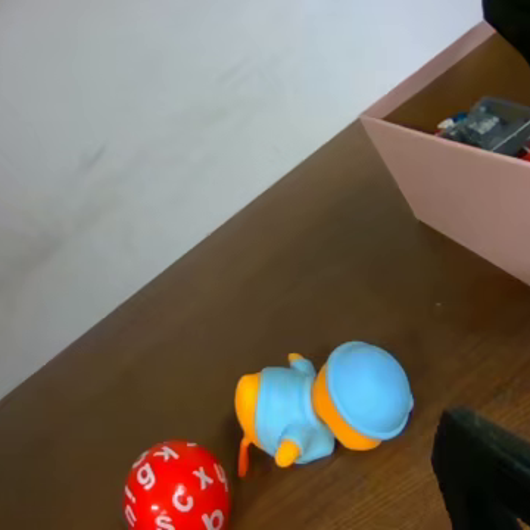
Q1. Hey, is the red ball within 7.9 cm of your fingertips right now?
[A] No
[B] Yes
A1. [A]

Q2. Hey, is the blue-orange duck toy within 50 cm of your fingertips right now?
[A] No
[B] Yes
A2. [B]

